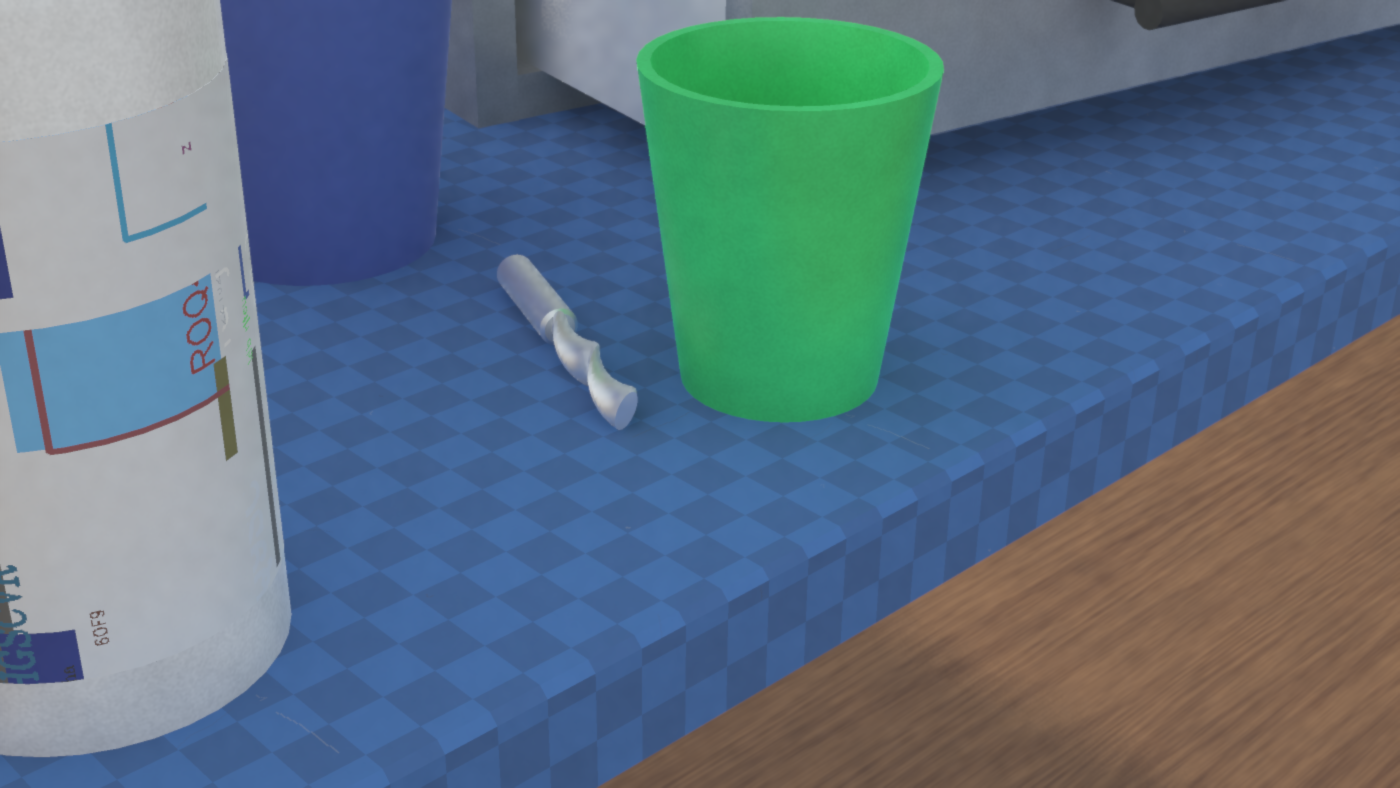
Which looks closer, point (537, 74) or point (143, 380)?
point (143, 380)

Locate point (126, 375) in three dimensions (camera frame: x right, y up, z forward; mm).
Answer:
(-87, 3, 274)

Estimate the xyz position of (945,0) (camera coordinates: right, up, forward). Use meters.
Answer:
(0.069, 0.110, 0.505)

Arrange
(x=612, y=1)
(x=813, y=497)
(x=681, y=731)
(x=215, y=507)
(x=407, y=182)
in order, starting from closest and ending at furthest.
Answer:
1. (x=215, y=507)
2. (x=681, y=731)
3. (x=813, y=497)
4. (x=407, y=182)
5. (x=612, y=1)

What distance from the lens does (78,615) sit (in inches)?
11.32

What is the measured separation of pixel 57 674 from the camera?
0.292 meters

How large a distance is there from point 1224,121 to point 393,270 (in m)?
0.280

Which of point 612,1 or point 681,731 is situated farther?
point 612,1

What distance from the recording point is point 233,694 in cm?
31.3

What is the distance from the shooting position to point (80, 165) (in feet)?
0.845

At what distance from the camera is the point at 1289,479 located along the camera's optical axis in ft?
5.463

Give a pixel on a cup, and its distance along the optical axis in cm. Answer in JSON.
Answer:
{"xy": [785, 203], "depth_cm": 37.1}

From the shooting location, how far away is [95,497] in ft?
0.918

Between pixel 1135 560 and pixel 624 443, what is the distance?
47.99 inches

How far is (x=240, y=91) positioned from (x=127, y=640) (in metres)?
0.182

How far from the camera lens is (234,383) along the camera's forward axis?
0.295 m

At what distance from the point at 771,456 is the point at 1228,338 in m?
0.135

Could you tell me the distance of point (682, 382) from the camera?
41.9 centimetres
